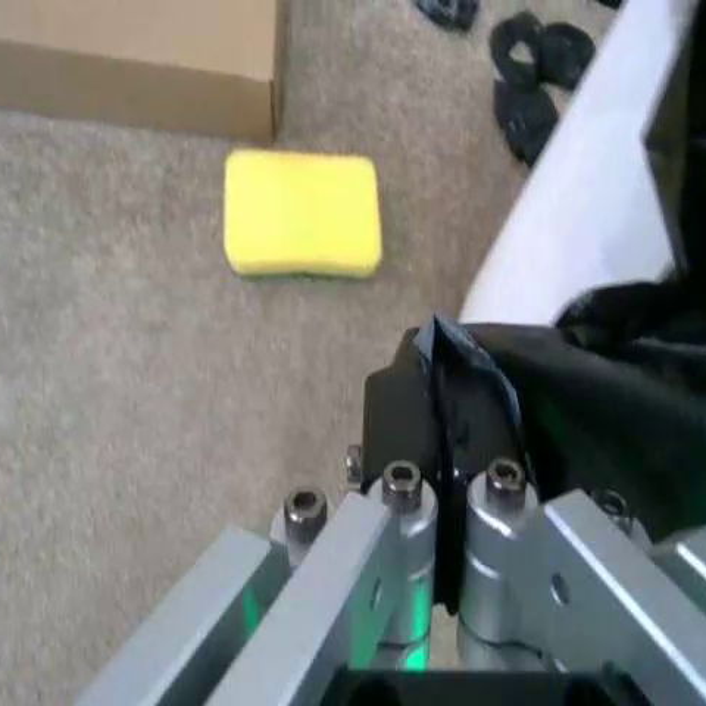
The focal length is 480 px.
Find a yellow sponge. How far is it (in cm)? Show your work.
Pixel: (303, 212)
Edges: (223, 212), (379, 214)
Apparent span = √((379 - 223)² + (214 - 212)²) = 156 px
Actual span ≈ 11.3 cm
Depth = focal length × actual span / apparent span = 480 × 11.3 / 156 = 34.8 cm
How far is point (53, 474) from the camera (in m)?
0.30
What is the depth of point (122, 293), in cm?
33.0
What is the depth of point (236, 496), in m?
0.31
